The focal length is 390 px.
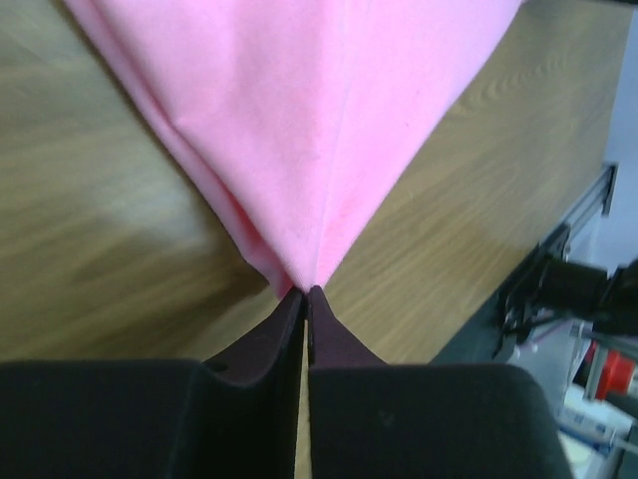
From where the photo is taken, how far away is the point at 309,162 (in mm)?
145

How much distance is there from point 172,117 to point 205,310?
0.228 ft

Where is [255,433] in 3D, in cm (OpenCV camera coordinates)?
(-1.0, 2.7, 5.6)

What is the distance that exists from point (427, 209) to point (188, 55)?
171 millimetres

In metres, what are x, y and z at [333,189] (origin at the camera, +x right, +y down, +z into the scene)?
(0.005, -0.024, 0.167)

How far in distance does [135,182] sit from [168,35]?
0.043 metres

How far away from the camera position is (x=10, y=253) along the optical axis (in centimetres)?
9.9

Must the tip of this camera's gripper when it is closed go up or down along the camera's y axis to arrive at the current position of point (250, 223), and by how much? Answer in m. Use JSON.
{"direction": "up", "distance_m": 0.024}

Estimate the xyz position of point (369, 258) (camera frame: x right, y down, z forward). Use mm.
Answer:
(26, 8, 212)

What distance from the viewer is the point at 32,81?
93 mm

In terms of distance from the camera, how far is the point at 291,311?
112 mm

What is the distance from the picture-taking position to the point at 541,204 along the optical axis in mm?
417

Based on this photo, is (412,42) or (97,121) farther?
(412,42)

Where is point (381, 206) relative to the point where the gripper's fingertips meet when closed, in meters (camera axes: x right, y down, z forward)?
(0.037, -0.037, 0.059)

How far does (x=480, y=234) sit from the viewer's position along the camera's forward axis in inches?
12.47

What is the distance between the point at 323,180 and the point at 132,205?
69 mm

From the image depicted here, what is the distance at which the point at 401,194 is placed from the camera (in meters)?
0.220

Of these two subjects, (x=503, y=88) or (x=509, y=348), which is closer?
(x=503, y=88)

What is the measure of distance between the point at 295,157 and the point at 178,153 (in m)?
0.041

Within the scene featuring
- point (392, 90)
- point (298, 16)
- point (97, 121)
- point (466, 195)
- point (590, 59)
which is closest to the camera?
point (97, 121)

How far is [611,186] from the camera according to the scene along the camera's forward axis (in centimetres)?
64.3

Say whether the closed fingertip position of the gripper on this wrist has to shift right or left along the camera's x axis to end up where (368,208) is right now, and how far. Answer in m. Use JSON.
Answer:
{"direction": "right", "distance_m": 0.028}

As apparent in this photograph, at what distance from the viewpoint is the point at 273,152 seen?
137 mm

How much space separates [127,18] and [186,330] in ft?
0.325

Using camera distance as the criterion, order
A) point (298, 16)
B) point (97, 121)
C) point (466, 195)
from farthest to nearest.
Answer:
point (466, 195), point (298, 16), point (97, 121)

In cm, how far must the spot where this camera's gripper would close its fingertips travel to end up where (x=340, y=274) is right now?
5.1

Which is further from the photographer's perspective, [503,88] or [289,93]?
[503,88]
